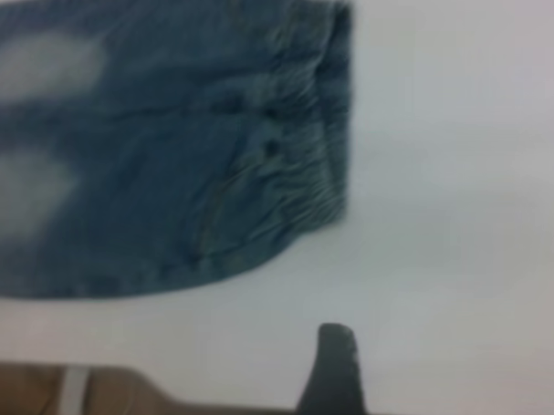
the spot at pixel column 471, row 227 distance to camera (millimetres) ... 423
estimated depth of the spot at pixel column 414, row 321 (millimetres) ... 410
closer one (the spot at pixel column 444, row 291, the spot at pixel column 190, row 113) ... spot at pixel column 444, row 291
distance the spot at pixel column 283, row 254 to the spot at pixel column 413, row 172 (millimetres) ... 126
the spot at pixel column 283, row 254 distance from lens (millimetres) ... 460
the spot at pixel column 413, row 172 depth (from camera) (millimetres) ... 454
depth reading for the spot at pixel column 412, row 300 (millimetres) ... 416
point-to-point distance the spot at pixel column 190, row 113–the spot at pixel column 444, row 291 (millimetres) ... 283
